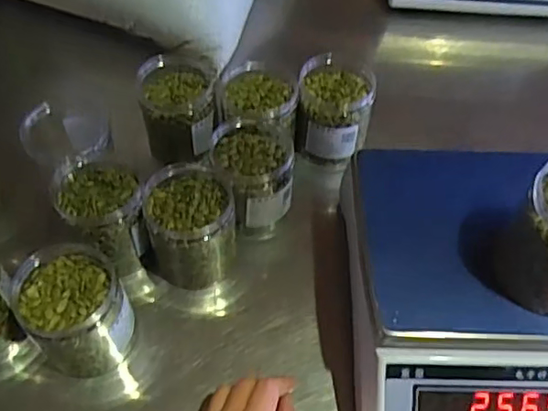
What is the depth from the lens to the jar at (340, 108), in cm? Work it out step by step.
Opposite edges: (331, 52), (332, 163)
Real size across the view: about 12.9 cm
Size in the image = sqrt((332 - 331)^2 + (163 - 52)^2) = 111 px
Focal length: about 560 px
Depth = focal length * real size / size in the image = 560 * 12.9 / 111 = 65.1 cm
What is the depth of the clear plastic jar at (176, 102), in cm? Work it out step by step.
Opposite edges: (176, 53), (176, 163)
Real size across the view: about 12.6 cm
Size in the image = 163 - 53 = 110 px
Depth = focal length * real size / size in the image = 560 * 12.6 / 110 = 64.1 cm
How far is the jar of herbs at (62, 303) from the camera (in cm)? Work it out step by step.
Opposite edges: (73, 243), (73, 377)
Real size across the view: about 12.0 cm
Size in the image = 377 - 243 = 134 px
Depth = focal length * real size / size in the image = 560 * 12.0 / 134 = 50.1 cm
